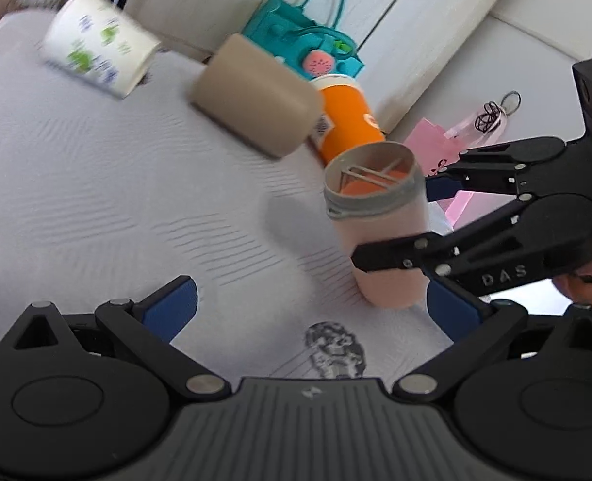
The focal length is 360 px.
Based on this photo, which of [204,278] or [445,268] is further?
[204,278]

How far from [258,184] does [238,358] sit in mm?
152

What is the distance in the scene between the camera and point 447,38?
1.029 metres

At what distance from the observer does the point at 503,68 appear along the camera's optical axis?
93.6 cm

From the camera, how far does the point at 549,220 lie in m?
0.144

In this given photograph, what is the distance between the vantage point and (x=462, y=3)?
92.3 centimetres

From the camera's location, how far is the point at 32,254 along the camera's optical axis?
0.445ft

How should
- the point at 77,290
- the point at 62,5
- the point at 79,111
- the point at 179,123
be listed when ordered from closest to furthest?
the point at 77,290 → the point at 79,111 → the point at 179,123 → the point at 62,5

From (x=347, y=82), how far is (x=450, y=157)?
29.39 inches

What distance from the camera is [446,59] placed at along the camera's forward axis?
1104mm

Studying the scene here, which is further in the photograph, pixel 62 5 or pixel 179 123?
pixel 62 5

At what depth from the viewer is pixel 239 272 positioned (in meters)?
0.212

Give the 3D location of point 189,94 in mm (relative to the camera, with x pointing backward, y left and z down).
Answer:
(-305, 100, -132)

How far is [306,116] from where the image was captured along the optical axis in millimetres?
289

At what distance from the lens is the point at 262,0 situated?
80.5 centimetres

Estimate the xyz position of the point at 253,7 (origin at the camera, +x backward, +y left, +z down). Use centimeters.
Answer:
(-81.3, 12.1, -61.4)

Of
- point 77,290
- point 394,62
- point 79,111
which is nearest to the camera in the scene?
point 77,290

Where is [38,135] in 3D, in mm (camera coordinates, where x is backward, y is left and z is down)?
(-174, 160, -58)

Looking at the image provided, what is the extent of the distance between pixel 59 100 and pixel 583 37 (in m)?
1.224

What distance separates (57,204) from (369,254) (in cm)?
17.0

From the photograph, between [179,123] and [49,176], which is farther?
[179,123]

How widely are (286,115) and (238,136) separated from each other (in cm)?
5.1

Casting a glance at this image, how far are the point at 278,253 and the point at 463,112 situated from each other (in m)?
1.079
